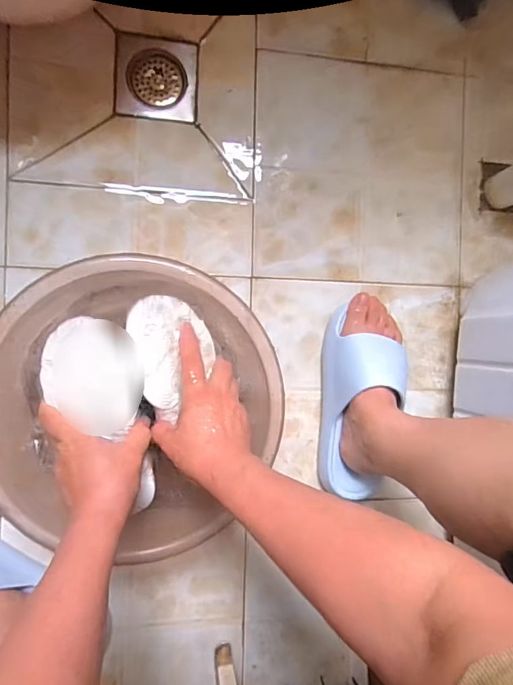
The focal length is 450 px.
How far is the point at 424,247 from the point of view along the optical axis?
2.059 ft

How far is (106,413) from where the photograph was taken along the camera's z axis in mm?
453

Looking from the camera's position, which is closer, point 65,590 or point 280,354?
point 65,590

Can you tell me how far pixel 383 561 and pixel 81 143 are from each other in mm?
566

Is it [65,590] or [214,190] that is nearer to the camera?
[65,590]

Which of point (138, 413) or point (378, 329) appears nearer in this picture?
point (138, 413)

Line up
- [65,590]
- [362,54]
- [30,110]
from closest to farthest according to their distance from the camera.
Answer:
1. [65,590]
2. [30,110]
3. [362,54]

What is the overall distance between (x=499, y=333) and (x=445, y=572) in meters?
0.38

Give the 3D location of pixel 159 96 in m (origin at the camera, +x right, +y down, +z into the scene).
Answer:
(-0.127, -0.324, 0.588)

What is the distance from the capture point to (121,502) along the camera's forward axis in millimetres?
385

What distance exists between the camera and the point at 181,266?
17.93 inches

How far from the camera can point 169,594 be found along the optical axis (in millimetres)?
574

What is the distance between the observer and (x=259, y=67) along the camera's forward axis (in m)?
0.59

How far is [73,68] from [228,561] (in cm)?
65.7

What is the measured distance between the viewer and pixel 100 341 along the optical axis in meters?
0.46

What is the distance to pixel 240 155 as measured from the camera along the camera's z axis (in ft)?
1.92

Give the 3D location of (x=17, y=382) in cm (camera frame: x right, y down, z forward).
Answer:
(-26.2, 4.4, 49.0)

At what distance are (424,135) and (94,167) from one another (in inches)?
17.76

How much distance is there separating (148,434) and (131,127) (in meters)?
0.39

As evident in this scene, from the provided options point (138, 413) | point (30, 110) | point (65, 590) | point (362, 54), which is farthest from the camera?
point (362, 54)

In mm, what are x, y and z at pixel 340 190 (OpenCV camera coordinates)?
(114, -206, 605)

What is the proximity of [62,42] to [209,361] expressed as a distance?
0.44 metres

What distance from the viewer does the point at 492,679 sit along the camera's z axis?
0.537 feet
